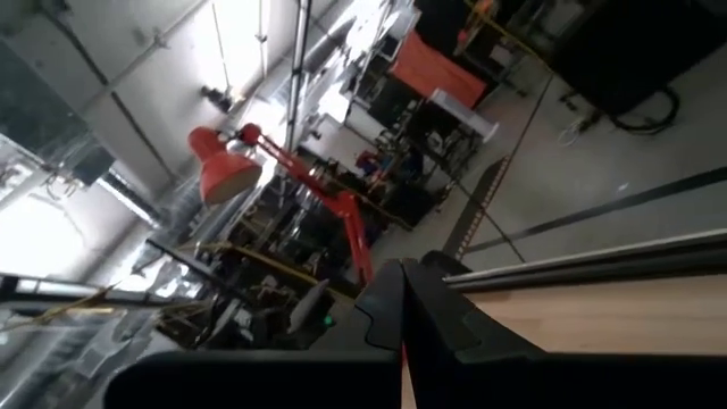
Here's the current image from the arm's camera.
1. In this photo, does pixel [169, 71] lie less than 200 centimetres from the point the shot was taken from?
no
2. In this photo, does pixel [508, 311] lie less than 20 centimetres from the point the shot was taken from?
no
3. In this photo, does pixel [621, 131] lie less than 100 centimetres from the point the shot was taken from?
no
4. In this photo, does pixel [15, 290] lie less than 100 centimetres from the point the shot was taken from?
no
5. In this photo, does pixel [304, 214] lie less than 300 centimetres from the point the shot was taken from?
no
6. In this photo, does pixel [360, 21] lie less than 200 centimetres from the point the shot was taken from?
no
